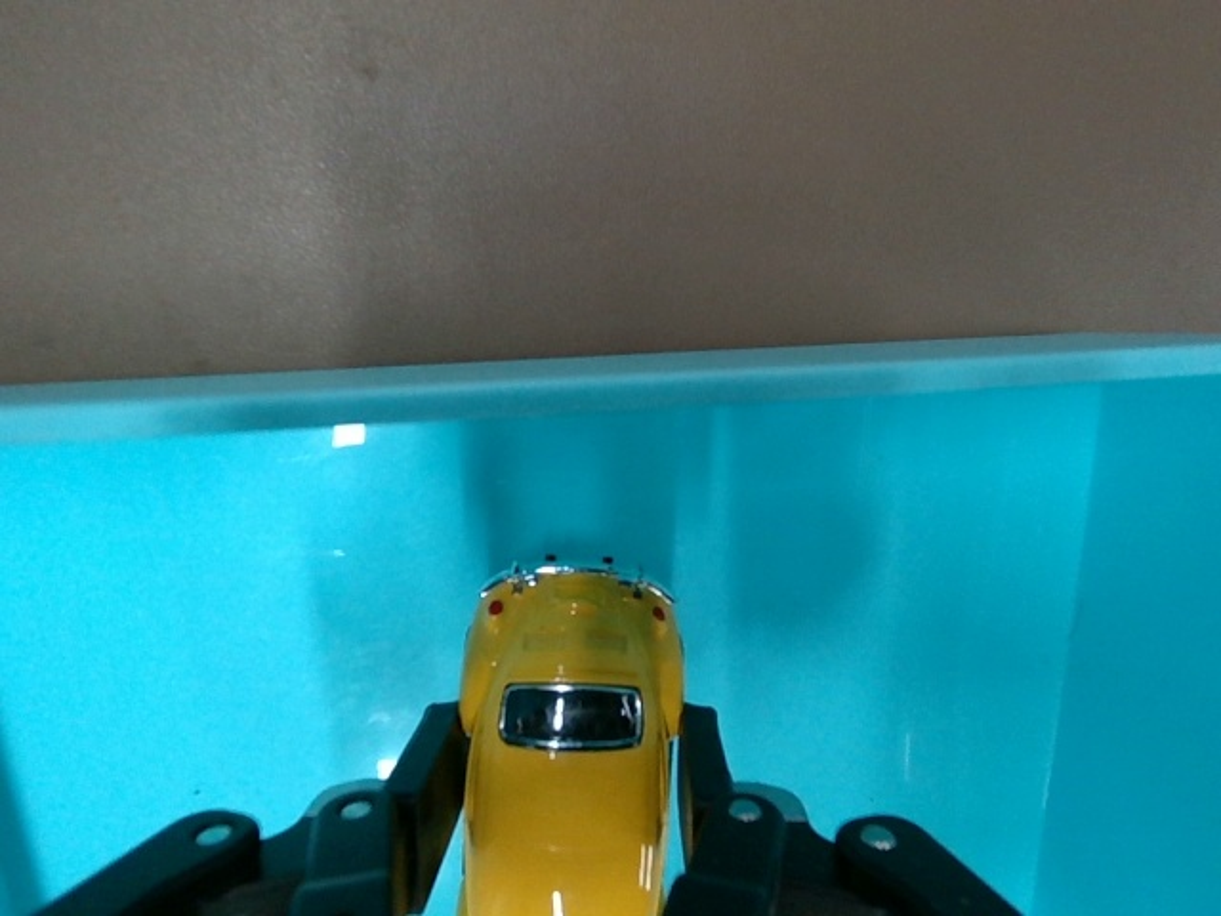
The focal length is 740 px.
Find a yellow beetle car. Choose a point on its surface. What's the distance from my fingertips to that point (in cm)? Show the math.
Where the fingertips would meet: at (570, 745), depth ≈ 16.4 cm
Yellow beetle car: at (569, 705), depth ≈ 14.1 cm
Forward = object depth - fingertip depth = 14.1 - 16.4 = -2.3 cm
Right of the fingertips ≈ 0.1 cm
Down from the fingertips ≈ -1.7 cm
Distance = sqrt(forward^2 + right^2 + down^2) = sqrt((-2.3)^2 + 0.1^2 + (-1.7)^2) = 2.9 cm
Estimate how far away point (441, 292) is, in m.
0.174
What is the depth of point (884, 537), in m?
0.207
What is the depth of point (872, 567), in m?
0.209
